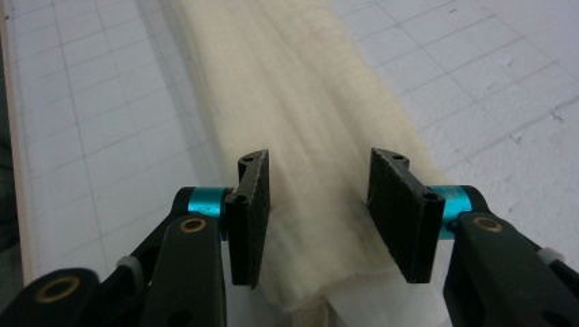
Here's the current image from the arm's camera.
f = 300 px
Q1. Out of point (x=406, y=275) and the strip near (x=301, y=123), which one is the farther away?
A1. The strip near (x=301, y=123).

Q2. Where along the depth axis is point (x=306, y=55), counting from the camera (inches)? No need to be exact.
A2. 6 inches.

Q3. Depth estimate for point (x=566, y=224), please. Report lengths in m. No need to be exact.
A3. 0.11 meters.

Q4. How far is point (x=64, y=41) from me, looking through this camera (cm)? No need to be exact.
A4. 16 centimeters.

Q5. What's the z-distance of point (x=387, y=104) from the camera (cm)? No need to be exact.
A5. 13 centimeters.

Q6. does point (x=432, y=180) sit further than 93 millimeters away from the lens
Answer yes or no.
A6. Yes.

